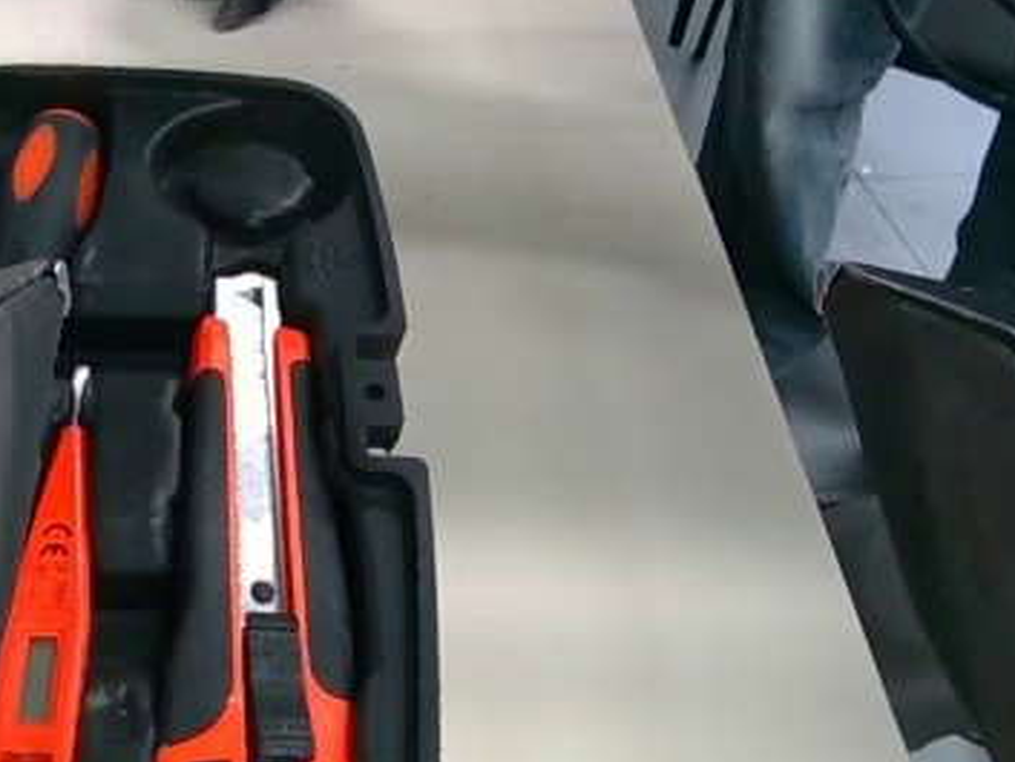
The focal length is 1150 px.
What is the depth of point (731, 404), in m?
0.314
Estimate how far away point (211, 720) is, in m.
0.219
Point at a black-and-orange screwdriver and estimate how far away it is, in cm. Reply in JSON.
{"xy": [257, 737], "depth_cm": 21.9}
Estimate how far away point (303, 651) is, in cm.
23.1
